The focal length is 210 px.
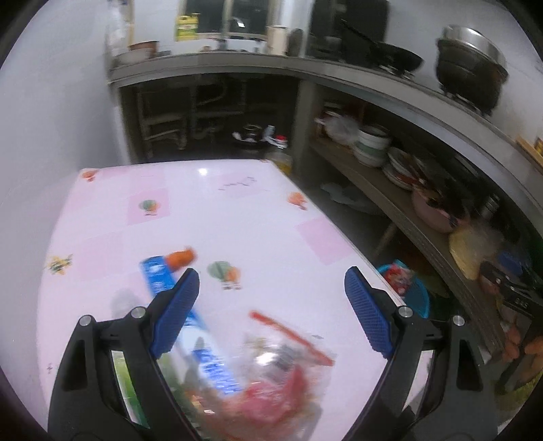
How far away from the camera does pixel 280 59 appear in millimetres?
906

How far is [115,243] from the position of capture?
28.3cm

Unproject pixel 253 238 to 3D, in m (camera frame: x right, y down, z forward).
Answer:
(-0.031, 0.036, 0.337)

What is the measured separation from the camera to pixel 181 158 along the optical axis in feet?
4.640

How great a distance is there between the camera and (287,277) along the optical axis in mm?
289

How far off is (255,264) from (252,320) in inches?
3.47

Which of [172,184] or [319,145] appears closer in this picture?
[172,184]

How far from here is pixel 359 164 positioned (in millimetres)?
865

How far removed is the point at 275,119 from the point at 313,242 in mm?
1384

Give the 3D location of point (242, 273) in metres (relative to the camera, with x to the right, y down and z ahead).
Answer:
(-0.042, 0.081, 0.286)

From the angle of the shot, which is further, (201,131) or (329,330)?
(201,131)

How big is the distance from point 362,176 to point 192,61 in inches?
37.78

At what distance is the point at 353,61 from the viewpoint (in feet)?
2.535

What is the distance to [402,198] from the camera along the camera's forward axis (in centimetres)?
69.5

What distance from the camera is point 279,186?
457mm

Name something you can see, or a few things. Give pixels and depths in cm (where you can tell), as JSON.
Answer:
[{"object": "pink-and-white table", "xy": [237, 217], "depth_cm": 37.0}, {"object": "clear zip bag", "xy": [288, 366]}, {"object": "long blue wrapper", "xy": [159, 276], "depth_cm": 21.1}]

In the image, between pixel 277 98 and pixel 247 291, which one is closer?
pixel 247 291

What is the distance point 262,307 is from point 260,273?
5.3 centimetres
